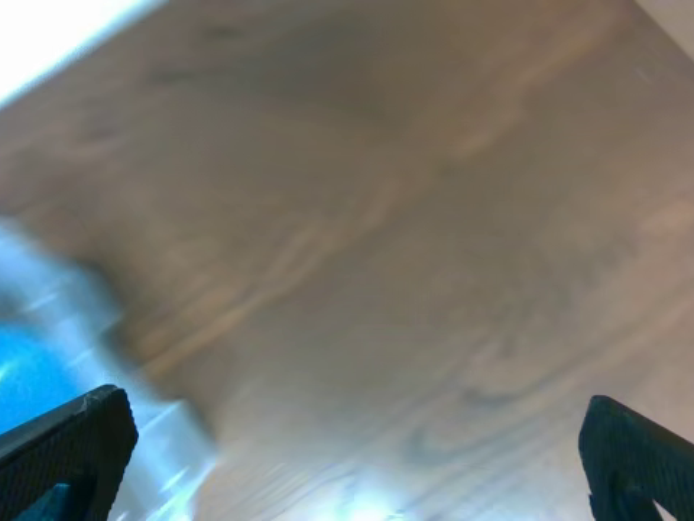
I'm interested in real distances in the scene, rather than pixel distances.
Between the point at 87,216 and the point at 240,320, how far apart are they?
197 mm

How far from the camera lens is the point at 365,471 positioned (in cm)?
43.7

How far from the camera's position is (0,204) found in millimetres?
493

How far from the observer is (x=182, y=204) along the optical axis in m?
0.48

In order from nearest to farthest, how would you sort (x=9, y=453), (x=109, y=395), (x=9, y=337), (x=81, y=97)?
(x=9, y=453) < (x=109, y=395) < (x=9, y=337) < (x=81, y=97)

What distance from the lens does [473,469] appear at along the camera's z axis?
1.422 ft

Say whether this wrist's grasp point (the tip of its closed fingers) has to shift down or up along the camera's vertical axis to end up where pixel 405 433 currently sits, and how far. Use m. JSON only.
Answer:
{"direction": "down", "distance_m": 0.128}

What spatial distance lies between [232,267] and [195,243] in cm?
4.5

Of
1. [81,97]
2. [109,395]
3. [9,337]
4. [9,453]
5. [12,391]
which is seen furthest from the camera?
[81,97]

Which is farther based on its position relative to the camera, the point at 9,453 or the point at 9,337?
the point at 9,337

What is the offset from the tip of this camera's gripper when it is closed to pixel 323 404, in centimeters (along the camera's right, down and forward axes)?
(-2.3, 10.3, 35.3)

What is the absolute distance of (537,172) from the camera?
47.5 centimetres

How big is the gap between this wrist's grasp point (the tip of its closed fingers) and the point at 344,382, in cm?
36.5

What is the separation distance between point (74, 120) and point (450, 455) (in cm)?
51.7

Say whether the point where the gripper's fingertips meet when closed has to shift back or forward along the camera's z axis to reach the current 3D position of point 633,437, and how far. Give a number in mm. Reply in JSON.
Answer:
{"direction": "back", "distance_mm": 17}

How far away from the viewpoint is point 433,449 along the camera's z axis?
0.44 m

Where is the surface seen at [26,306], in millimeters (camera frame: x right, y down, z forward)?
(-316, 45, 462)

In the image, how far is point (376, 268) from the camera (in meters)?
0.47

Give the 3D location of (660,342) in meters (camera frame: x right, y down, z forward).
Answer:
(0.300, 0.078, 0.444)

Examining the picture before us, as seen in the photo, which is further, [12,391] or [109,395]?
[12,391]

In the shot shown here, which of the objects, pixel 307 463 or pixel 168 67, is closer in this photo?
pixel 307 463

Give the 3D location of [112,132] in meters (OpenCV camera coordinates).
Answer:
(-0.252, -0.137, 0.500)

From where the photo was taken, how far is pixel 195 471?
44.2 centimetres

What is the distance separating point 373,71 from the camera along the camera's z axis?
1.637 feet

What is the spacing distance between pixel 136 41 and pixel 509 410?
1.804ft

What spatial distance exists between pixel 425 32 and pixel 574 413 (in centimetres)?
41.6

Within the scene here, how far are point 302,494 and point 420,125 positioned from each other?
380 mm
